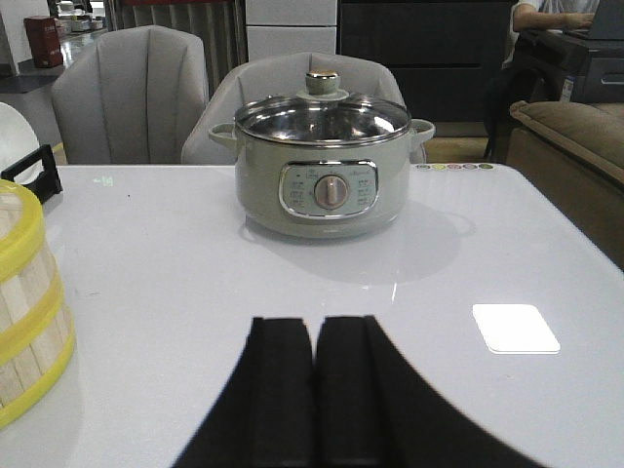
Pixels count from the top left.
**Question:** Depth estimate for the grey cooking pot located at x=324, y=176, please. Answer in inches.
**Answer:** 22.1 in

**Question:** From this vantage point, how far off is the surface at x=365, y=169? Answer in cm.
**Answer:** 56.8 cm

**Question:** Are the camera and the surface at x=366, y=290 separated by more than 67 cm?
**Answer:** No

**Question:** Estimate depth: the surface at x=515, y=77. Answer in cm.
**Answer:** 213.8 cm

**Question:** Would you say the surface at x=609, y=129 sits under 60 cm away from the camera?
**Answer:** No

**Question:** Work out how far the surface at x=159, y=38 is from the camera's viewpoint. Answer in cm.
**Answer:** 143.3 cm

